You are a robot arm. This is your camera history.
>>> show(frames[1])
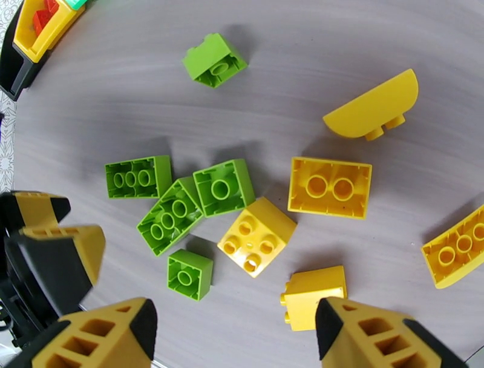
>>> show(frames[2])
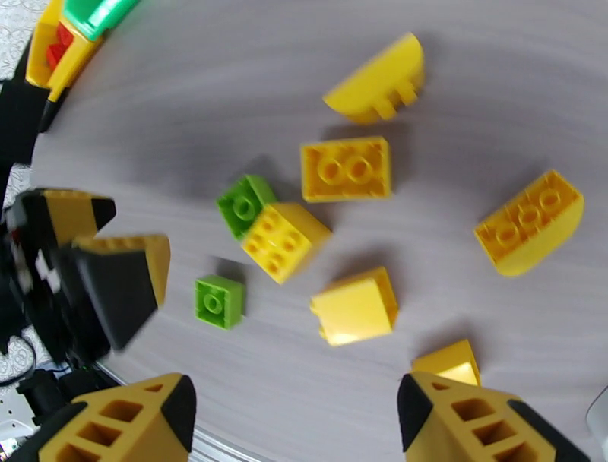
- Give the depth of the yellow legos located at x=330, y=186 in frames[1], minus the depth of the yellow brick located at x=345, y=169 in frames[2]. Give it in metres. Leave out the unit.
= -0.030
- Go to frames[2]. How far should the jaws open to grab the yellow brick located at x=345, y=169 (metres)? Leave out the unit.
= 0.032
